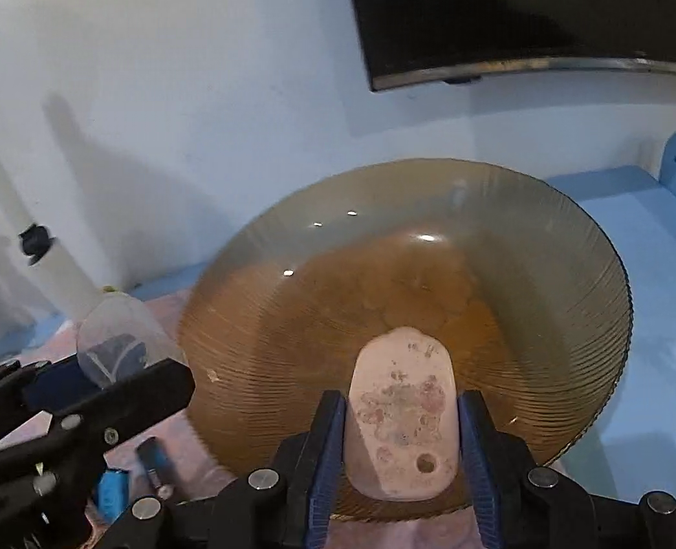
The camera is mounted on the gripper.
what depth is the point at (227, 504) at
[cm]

About 7.0 cm

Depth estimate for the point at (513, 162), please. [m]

About 0.385 m

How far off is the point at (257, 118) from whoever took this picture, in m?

About 0.345 m

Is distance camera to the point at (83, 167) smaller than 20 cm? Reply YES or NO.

NO

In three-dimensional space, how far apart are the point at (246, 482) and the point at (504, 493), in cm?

About 5.6 cm

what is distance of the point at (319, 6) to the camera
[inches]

About 11.0 in

